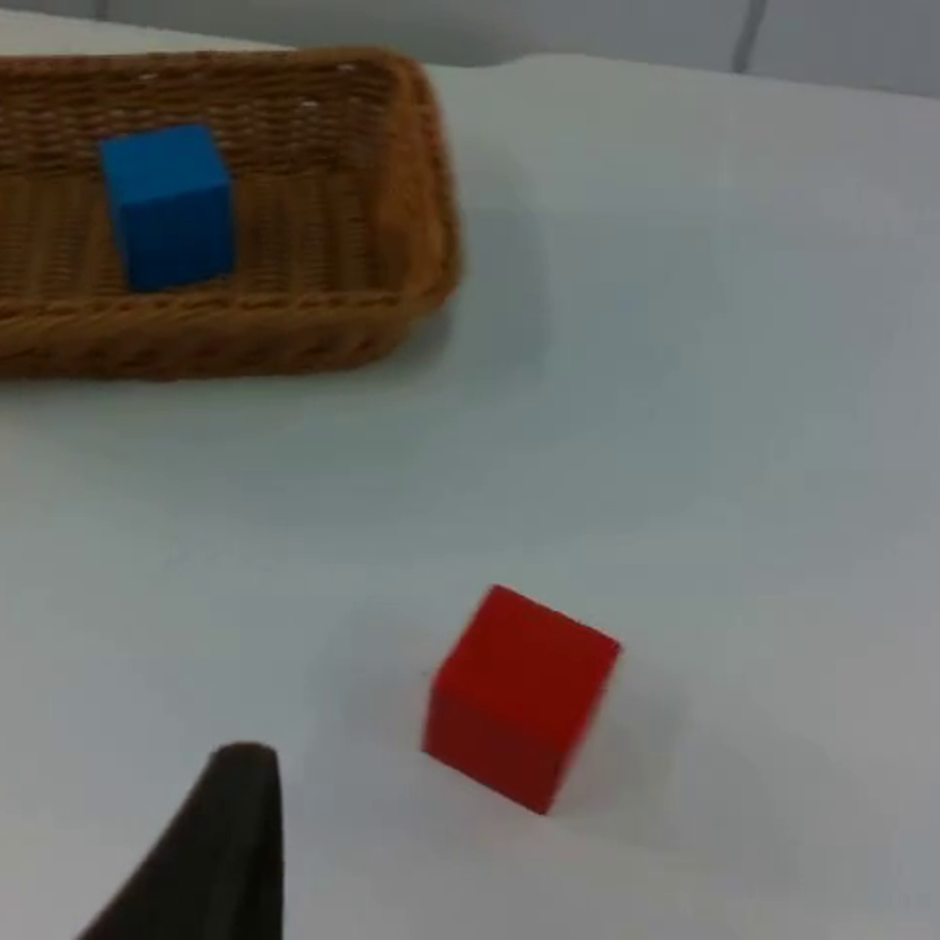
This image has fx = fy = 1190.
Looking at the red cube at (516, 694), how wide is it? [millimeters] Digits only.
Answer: 48
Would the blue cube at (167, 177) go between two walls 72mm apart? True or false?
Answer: true
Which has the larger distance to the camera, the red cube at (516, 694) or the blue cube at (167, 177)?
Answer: blue cube
